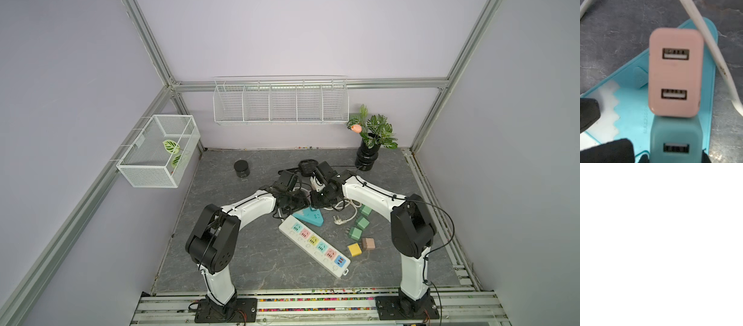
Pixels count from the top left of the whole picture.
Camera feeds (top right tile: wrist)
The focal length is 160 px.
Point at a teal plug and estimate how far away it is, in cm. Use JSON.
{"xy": [674, 130], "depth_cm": 7.6}
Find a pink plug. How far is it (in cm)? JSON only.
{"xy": [675, 73], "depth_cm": 7.6}
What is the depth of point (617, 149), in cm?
7.6
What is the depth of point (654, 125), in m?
0.08
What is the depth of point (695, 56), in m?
0.07
